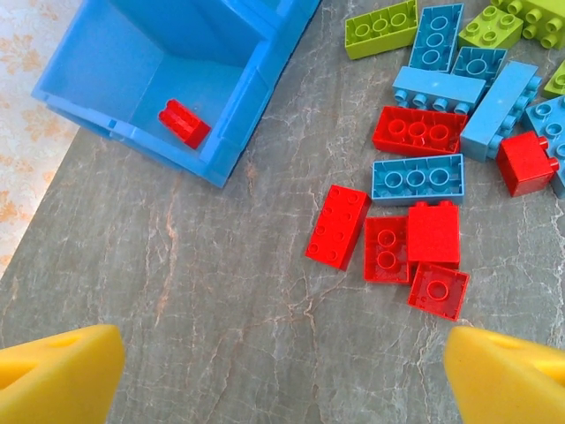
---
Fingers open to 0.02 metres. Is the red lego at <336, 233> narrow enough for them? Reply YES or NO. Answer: NO
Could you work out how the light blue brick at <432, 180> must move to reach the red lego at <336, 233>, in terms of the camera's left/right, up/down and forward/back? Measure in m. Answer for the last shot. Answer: 0.069 metres left, then 0.040 metres down, then 0.017 metres forward
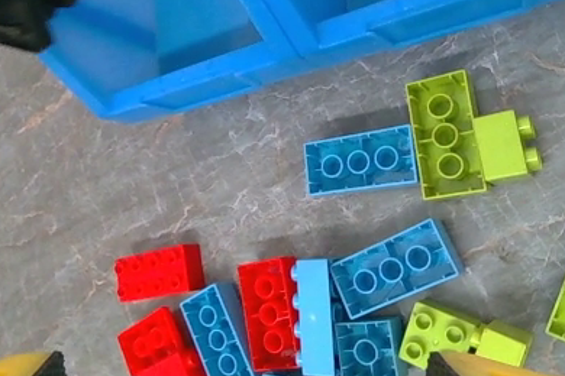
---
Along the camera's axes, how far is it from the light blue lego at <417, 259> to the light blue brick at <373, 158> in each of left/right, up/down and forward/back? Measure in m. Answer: 0.019 metres left, then 0.054 metres up, then 0.023 metres forward
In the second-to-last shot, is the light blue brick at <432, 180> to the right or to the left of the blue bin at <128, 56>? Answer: right
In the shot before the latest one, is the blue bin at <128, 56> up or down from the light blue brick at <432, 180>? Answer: up
